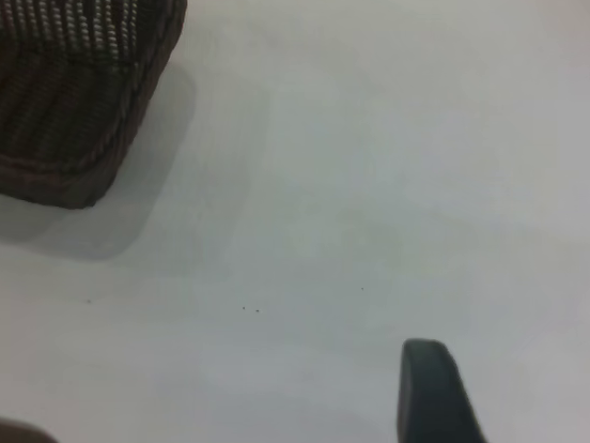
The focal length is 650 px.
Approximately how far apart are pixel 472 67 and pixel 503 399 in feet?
1.011

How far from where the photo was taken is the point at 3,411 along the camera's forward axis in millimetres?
406

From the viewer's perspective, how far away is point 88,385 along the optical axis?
16.51 inches

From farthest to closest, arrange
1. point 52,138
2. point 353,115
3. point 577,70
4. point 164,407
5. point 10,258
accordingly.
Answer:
point 577,70 → point 353,115 → point 52,138 → point 10,258 → point 164,407

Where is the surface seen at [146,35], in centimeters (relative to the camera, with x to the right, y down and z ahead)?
(-11.6, -14.5, 50.9)

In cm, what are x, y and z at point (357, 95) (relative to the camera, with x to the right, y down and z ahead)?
(5.5, -11.1, 57.5)

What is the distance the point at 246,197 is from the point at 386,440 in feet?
0.673

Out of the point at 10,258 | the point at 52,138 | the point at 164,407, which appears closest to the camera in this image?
the point at 164,407

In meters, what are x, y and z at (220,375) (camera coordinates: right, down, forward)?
(-0.049, 0.102, 0.432)

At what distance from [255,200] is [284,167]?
0.040 meters

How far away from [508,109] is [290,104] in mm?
194

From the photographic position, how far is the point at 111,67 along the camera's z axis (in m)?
0.543

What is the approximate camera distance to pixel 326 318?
46.1 cm

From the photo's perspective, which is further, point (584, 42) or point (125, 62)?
point (584, 42)

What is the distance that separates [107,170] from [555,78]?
1.392 feet

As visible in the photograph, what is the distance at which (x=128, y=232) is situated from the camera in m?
0.479

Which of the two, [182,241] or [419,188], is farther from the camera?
[419,188]

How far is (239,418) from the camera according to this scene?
16.50 inches

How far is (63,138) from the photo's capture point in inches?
19.99

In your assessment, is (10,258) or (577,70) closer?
(10,258)

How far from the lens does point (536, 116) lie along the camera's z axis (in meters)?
0.583

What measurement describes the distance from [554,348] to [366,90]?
26.3 cm

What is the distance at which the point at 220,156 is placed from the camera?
0.524 meters
